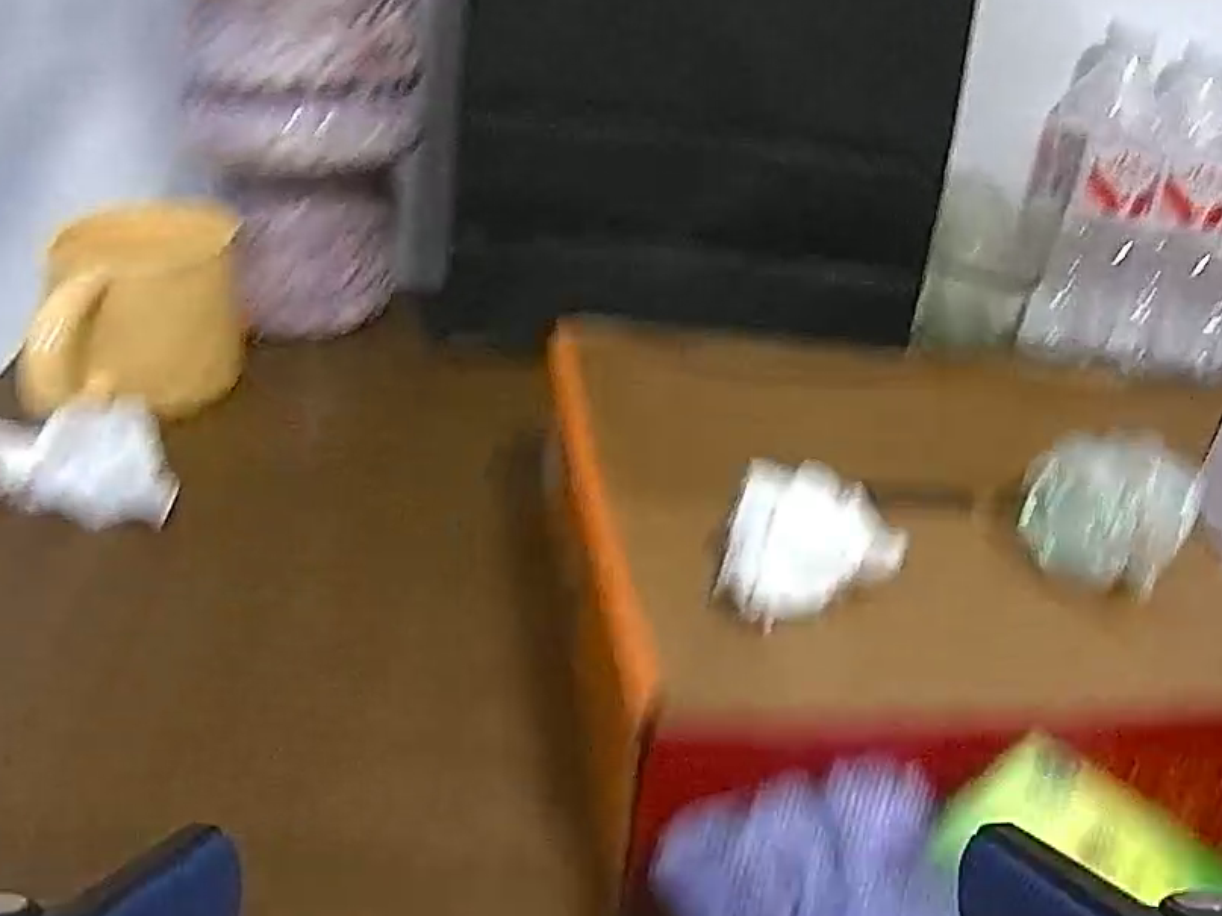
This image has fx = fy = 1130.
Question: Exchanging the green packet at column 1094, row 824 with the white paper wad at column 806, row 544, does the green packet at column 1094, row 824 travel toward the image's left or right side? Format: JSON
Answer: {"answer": "left"}

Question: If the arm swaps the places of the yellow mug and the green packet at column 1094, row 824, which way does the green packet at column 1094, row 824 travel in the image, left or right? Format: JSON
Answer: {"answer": "left"}

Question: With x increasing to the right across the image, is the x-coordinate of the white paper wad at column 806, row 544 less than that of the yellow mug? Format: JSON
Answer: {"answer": "no"}

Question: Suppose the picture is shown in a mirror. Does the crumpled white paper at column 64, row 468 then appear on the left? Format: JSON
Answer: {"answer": "no"}

